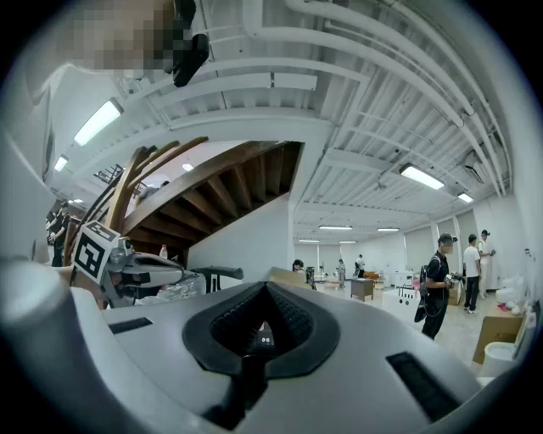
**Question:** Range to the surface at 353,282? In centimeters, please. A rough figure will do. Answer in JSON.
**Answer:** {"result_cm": 399}

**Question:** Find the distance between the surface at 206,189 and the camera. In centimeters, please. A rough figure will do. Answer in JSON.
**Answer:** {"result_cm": 125}

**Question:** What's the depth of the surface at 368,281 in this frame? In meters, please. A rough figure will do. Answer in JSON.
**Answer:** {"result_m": 3.51}

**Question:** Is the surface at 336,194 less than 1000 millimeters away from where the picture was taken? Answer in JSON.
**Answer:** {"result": false}

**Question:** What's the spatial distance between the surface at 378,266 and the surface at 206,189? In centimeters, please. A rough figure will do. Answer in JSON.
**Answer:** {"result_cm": 577}

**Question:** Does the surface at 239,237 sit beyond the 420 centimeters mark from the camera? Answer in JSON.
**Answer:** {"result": false}

